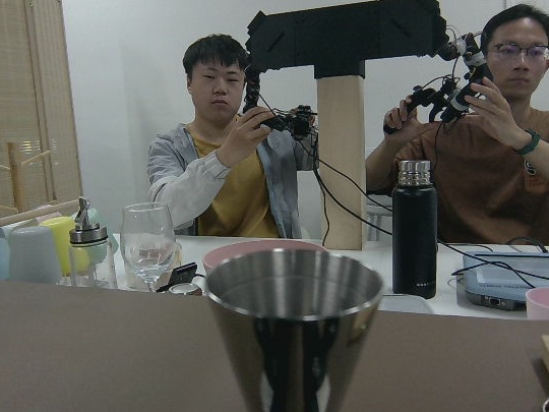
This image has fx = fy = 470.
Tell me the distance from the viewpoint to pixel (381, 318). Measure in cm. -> 46.8 centimetres.
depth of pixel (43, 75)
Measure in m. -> 1.864 metres.
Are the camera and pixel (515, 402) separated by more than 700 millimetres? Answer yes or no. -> No.
